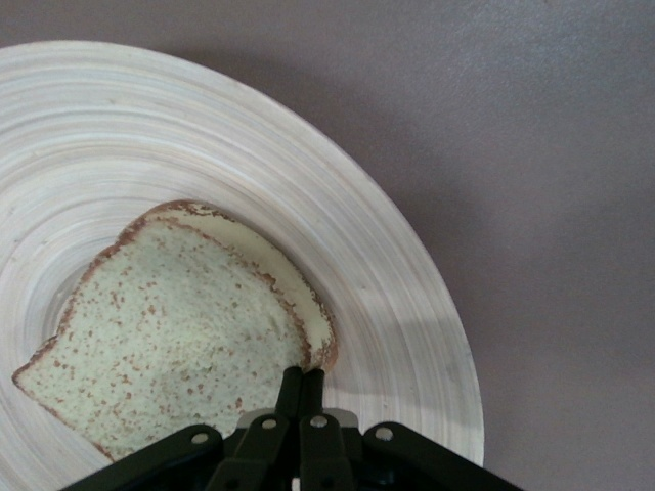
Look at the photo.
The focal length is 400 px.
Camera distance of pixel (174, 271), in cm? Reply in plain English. It's roughly 15.7cm from the lens.
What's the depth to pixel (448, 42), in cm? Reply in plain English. Around 15.1cm.
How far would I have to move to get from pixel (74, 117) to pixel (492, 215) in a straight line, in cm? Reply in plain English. 16.8cm
